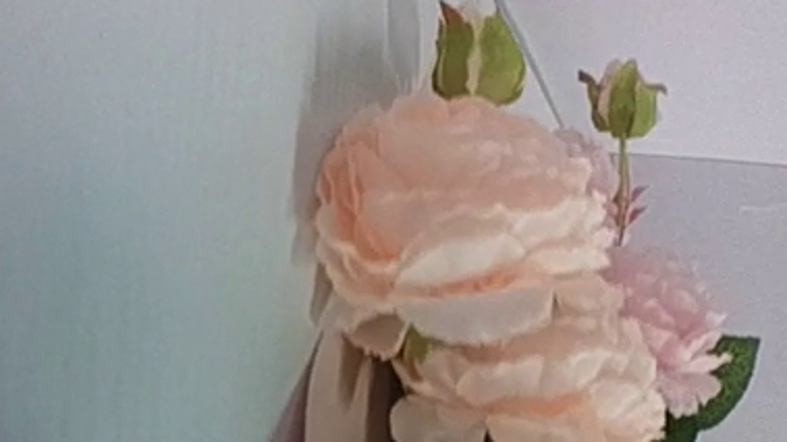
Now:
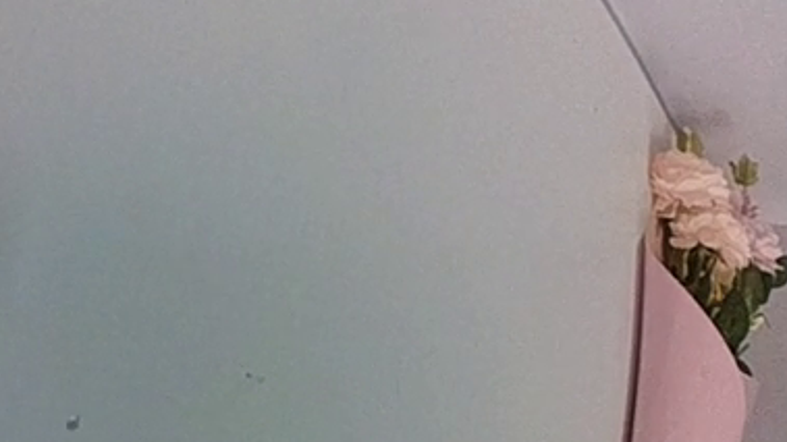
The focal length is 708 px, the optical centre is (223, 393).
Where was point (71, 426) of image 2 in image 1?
out of view
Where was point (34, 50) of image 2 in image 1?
out of view
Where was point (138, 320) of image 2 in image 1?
out of view
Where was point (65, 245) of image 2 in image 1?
out of view
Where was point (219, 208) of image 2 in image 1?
out of view
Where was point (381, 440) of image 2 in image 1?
out of view
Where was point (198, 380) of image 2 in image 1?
out of view
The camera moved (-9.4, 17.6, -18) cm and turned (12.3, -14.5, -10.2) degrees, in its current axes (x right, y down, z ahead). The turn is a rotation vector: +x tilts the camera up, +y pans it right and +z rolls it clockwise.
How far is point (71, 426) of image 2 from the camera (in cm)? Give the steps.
Same point in image 1: out of view, so can't triangulate
Depth by eye ≈ 18.4 cm
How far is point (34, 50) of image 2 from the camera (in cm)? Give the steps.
Same point in image 1: out of view, so can't triangulate
Depth by eye ≈ 16.4 cm
